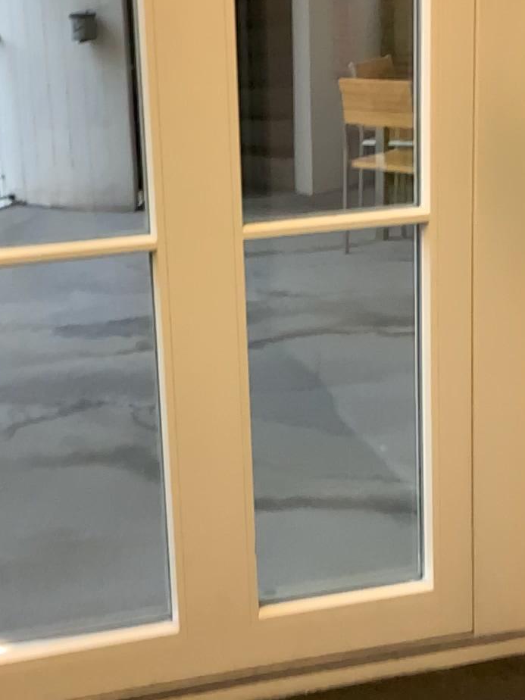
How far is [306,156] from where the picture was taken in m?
3.84

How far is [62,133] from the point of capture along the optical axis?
14.7ft

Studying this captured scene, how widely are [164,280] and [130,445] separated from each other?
62.7 inches

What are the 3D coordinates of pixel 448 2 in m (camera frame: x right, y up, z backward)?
(0.34, 0.63, -2.19)

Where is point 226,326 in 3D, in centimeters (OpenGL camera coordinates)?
(-7, 4, -224)

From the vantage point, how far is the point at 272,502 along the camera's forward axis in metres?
3.33

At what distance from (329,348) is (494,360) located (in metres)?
1.35

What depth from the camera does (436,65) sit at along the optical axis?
2.21 metres

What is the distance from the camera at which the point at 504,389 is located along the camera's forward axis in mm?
2450

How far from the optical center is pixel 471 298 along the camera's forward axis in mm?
2376

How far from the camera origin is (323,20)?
135 inches

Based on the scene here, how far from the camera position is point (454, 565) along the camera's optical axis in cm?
255

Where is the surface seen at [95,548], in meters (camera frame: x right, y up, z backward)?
(-0.42, -0.50, -3.11)

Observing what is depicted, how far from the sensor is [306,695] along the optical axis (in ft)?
8.18
